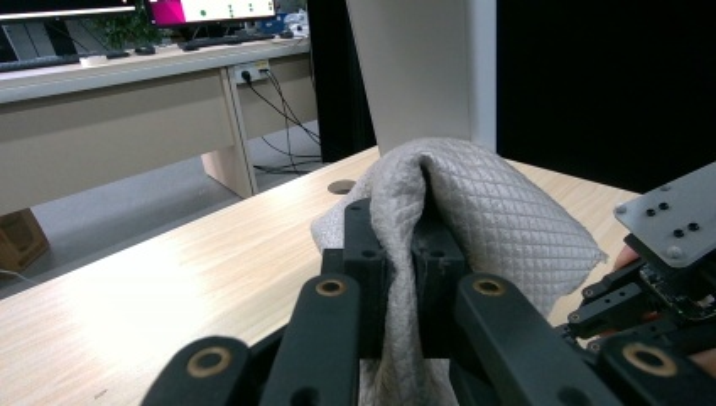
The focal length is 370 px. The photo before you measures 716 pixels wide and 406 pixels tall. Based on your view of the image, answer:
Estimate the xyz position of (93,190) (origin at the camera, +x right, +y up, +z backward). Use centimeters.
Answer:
(-160.9, 8.1, -221.4)

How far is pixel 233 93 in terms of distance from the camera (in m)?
1.646

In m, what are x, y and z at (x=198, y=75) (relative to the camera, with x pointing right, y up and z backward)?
(-0.669, 0.537, -1.529)

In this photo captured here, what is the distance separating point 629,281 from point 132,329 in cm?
41.5

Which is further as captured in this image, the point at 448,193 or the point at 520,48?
the point at 520,48

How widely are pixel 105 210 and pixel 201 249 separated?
1934 millimetres

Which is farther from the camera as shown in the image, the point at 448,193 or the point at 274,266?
the point at 274,266

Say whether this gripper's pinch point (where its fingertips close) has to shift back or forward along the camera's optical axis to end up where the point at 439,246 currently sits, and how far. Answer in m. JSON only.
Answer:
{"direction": "back", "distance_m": 0.029}

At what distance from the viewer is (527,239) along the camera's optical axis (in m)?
0.092

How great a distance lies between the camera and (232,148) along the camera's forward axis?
72.37 inches

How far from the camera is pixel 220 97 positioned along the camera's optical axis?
1.629m

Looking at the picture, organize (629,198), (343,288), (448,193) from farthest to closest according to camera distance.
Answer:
1. (629,198)
2. (448,193)
3. (343,288)

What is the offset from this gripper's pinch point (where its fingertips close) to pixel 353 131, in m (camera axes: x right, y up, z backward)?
(-0.029, 0.349, -1.618)

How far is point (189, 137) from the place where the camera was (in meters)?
1.605

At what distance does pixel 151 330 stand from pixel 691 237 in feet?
1.341

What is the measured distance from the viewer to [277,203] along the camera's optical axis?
542 millimetres

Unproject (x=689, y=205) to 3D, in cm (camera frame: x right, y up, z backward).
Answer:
(17.9, -0.1, -19.6)

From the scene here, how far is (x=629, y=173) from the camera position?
1100 millimetres

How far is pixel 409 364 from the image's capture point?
79 mm

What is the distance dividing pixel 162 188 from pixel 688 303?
2396 millimetres

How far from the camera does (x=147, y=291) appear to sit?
389 mm

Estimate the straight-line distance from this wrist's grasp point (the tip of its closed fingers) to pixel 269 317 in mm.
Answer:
272

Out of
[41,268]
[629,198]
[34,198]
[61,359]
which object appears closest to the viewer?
[61,359]

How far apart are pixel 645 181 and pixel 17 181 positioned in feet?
6.697

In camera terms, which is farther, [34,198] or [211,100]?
[211,100]

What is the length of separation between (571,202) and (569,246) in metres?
0.459

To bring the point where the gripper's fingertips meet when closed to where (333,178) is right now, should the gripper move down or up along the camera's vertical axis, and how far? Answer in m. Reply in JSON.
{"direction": "up", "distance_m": 0.049}
